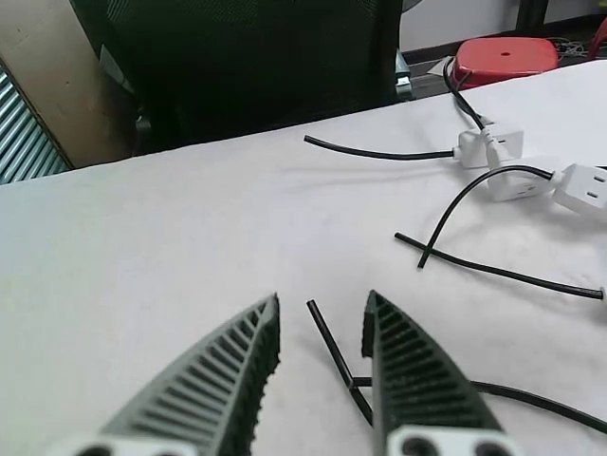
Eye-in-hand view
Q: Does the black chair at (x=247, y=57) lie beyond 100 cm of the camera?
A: no
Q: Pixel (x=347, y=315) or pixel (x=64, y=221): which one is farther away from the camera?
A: pixel (x=64, y=221)
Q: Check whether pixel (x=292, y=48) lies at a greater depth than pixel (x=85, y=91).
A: no
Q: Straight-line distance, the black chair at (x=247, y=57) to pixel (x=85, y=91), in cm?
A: 75.9 cm
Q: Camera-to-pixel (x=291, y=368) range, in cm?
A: 25.1 cm
